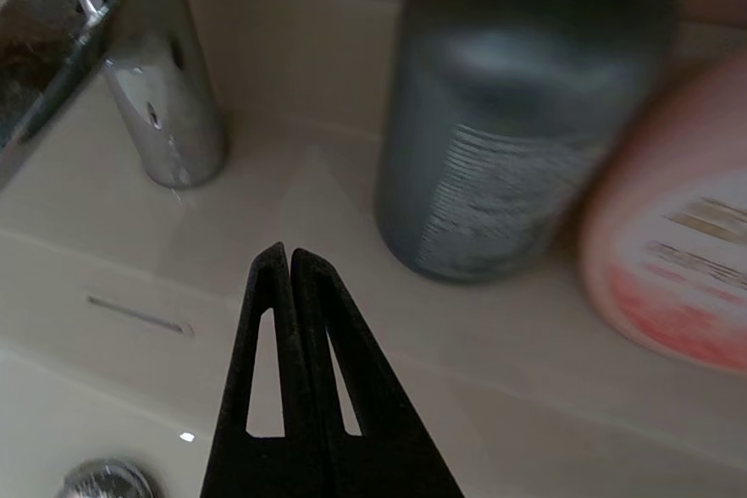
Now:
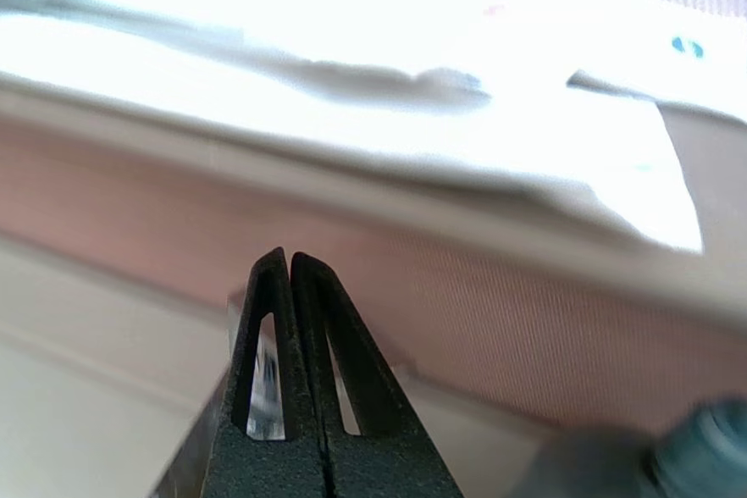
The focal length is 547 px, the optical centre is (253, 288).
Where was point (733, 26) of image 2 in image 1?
out of view
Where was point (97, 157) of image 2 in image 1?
out of view
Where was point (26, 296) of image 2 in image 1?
out of view
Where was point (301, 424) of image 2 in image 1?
on the gripper
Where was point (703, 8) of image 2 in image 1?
out of view
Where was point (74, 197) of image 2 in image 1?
out of view
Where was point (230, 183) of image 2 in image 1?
out of view
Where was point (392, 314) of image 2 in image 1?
out of view
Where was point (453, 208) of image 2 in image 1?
out of view
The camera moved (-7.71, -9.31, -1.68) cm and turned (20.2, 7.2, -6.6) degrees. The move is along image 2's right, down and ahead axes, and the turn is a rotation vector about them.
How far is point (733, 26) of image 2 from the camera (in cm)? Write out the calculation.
Match in image 1: out of view, so can't triangulate
Depth by eye ≈ 15.9 cm
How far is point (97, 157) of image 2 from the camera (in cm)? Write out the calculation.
Match in image 1: out of view, so can't triangulate
Depth by eye ≈ 27.7 cm
